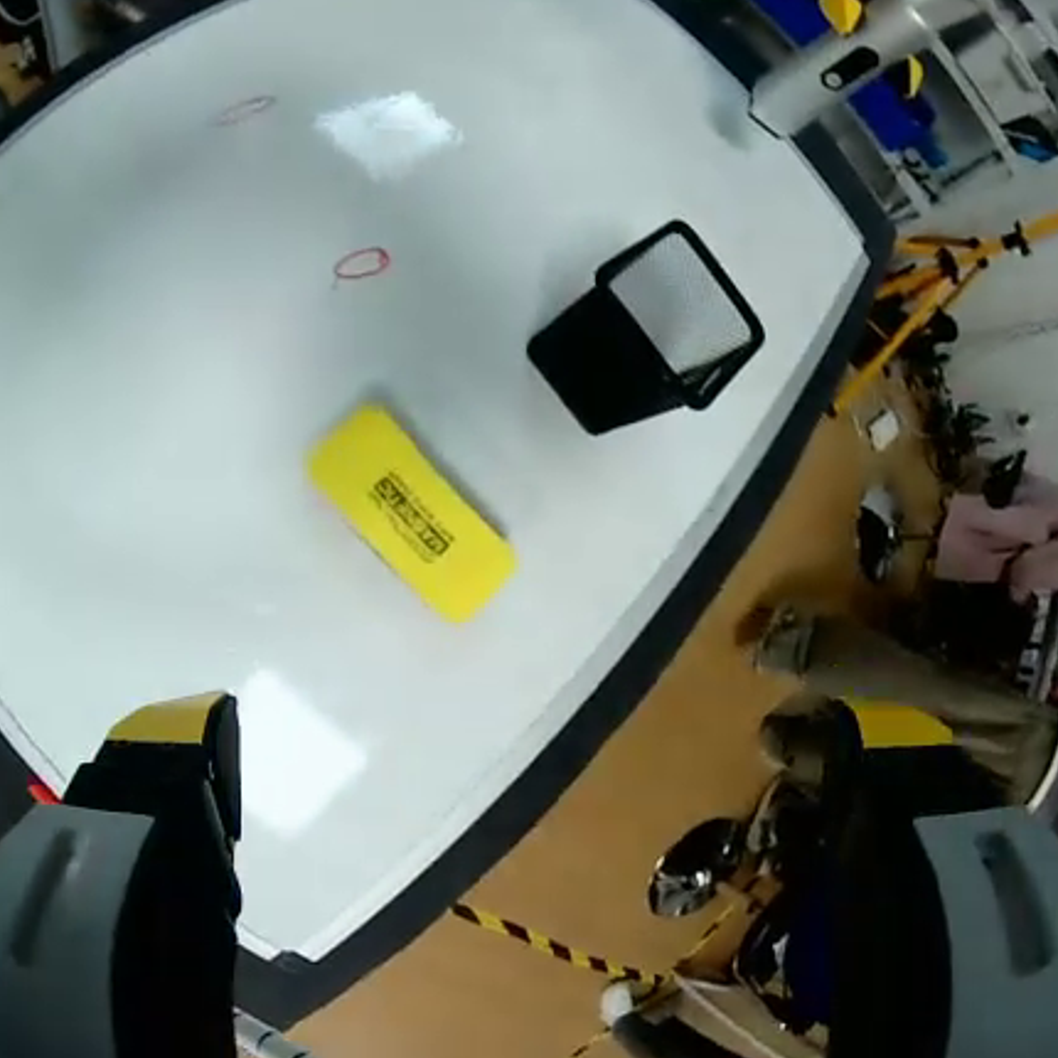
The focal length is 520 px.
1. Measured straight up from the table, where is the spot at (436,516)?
It's 25mm up.
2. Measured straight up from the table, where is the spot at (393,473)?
Its height is 25mm.
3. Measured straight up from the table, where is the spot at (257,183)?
Its height is 0mm.
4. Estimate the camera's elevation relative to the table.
The camera is at 273mm.
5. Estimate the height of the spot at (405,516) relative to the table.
It's 25mm up.
